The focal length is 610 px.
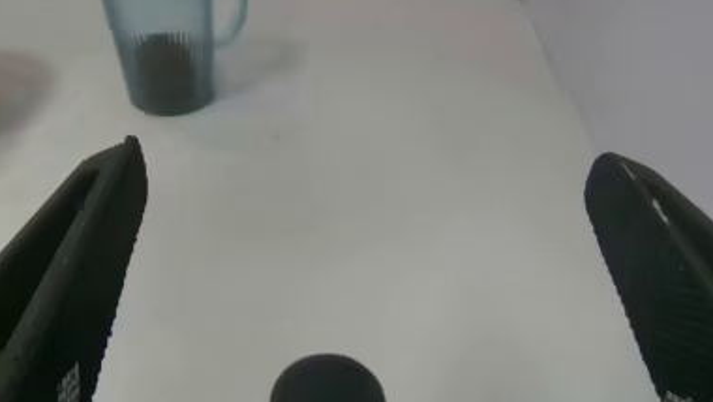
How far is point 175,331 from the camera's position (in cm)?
32.6

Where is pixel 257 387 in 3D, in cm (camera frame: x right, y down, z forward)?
(-5.0, 9.4, 30.6)

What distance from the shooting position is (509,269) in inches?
15.02

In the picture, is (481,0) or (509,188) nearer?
(509,188)

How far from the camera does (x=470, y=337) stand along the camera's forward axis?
1.118ft

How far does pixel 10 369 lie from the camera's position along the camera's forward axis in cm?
7.2

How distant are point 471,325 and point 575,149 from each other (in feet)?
0.67

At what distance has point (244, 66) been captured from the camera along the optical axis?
544 mm

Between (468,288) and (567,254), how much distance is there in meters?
0.07

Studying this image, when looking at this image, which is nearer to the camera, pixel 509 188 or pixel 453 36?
pixel 509 188

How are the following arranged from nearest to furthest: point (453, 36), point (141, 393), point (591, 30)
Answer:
point (141, 393) → point (591, 30) → point (453, 36)

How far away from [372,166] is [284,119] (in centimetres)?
8.9

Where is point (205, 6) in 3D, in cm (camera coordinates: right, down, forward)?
(-11.1, -14.2, 43.9)

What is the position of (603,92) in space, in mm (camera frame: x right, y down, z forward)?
(191, -84, 485)

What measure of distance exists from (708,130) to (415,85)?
0.24m

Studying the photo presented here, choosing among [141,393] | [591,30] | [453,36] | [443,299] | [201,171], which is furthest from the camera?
[453,36]

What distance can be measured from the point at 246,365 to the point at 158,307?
0.06 meters

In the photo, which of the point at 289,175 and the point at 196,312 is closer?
the point at 196,312

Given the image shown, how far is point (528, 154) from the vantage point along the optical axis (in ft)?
1.56

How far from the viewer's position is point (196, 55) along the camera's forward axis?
45.5 centimetres

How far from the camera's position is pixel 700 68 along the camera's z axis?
0.37 meters

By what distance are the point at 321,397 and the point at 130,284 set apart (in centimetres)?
13.1

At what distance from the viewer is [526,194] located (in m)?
0.44
